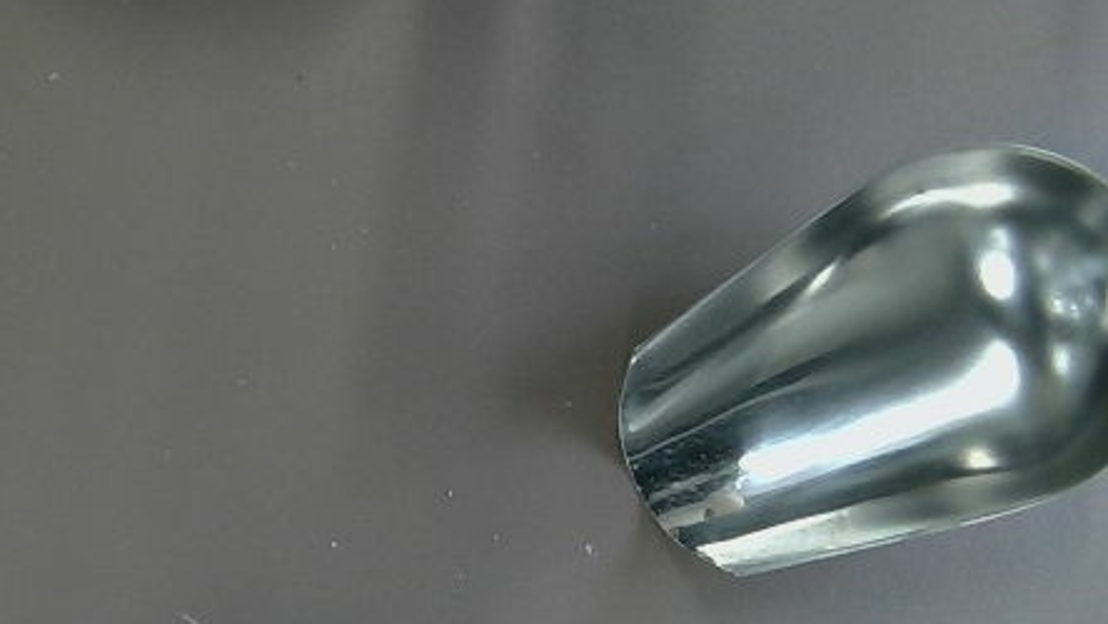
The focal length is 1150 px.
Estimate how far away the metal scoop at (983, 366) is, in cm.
32.4
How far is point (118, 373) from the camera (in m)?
0.35
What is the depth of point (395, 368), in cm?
34.8
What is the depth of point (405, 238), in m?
0.35
